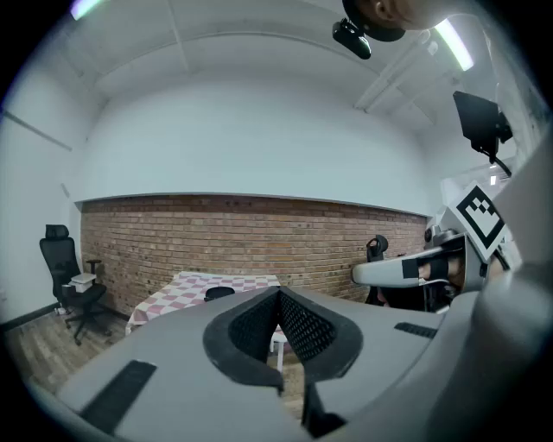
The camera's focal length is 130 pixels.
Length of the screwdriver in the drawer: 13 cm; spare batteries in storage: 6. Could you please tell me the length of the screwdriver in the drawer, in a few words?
13 cm
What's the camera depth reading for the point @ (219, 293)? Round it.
26 inches
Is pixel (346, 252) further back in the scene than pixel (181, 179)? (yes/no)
Yes
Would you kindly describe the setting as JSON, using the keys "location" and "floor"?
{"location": "indoor room", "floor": "wood-look"}
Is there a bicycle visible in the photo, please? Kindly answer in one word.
No
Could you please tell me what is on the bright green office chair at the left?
The chair is black, not green; a pale item is on it.
